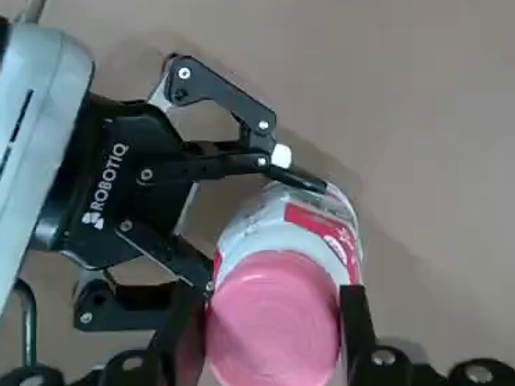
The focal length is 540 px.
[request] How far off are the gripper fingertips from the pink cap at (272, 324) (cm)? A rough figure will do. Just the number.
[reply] 2
